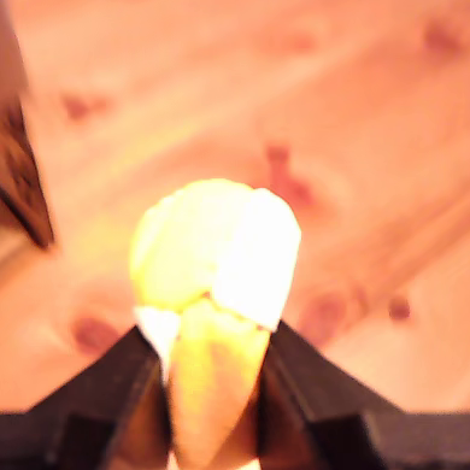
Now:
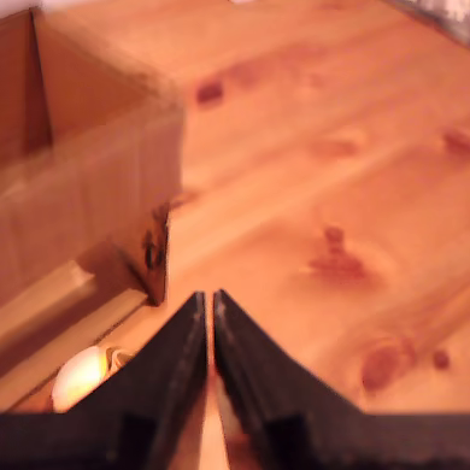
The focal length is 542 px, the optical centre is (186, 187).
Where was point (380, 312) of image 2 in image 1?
[327, 249]
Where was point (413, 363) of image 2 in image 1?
[364, 313]
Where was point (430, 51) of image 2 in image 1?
out of view
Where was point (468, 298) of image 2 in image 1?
[438, 229]
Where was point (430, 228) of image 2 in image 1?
[398, 142]
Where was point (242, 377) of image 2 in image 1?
on the gripper
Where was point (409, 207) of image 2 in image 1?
[374, 117]
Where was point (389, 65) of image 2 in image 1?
out of view
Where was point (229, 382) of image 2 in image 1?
on the gripper
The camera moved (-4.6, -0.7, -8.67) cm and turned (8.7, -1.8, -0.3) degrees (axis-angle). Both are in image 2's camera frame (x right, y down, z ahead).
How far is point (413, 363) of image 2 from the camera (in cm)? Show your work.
In image 1: (364, 313)
Lens distortion: small
Corrected for the turn = (364, 313) rotated by (-8.7, 1.8, 0.3) degrees = (392, 407)
Disparity in y = 407 − 363 = 44 px
Pixels from centre = 407 − 187 = 220 px
Depth = (focal length × move down − pixels from centre × move ahead) / disparity = (542 × (-0.7) − 220 × (-8.67)) / 44 = (-379.4 − (-1907.4)) / 44 = 1528 / 44 = 34.7 cm
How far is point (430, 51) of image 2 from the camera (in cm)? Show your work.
In image 1: out of view, so can't triangulate
Estimated depth ≈ 60.1 cm
